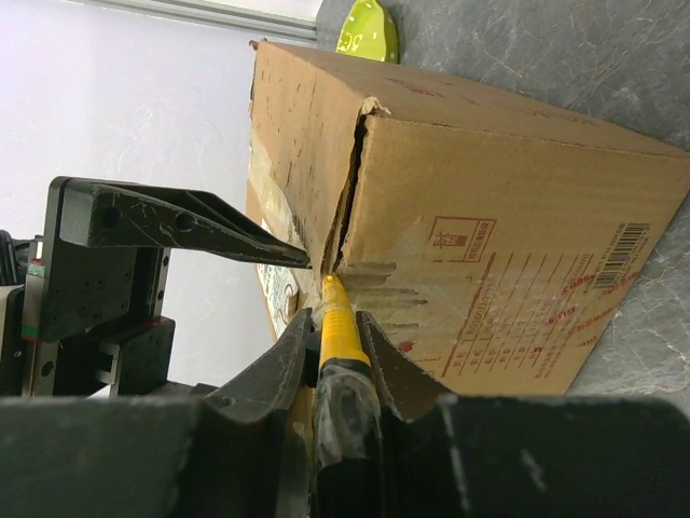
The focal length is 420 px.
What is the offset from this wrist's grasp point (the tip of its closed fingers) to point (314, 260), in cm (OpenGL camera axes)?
(-1.2, 2.0, -5.3)

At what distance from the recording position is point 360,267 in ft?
0.580

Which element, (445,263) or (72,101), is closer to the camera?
(445,263)

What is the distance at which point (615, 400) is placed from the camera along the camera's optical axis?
35mm

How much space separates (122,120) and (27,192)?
19.6cm

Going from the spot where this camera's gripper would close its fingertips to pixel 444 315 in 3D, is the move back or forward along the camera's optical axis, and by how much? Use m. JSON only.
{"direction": "forward", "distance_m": 0.058}

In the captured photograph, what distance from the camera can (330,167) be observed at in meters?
0.179

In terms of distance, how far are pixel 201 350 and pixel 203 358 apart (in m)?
0.016

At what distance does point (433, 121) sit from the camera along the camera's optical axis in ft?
0.518

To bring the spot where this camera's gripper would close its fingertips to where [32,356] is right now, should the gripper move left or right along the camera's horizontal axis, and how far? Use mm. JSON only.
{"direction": "left", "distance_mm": 116}

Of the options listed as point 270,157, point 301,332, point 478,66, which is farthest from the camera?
point 478,66

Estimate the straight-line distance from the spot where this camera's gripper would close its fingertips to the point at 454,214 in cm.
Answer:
6.9

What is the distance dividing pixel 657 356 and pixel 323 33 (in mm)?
759

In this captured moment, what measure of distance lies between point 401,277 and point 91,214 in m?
0.123

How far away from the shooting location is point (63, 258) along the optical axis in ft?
0.503

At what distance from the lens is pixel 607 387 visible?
259 mm

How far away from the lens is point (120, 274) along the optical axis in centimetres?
18.8

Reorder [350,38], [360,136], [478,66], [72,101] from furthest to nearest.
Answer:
1. [72,101]
2. [350,38]
3. [478,66]
4. [360,136]

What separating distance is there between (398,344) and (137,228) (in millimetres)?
127

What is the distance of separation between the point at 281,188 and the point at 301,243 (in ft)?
0.178

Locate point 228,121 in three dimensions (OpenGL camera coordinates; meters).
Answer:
(-0.221, 0.266, -0.809)

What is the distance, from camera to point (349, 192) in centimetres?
16.5

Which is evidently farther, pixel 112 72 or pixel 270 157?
pixel 112 72

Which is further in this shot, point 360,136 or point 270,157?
point 270,157

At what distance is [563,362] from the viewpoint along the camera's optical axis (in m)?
0.263

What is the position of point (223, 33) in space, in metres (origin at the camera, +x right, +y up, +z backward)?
(-0.235, 0.445, -0.825)

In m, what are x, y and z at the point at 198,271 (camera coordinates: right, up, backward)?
(-0.259, -0.021, -0.757)
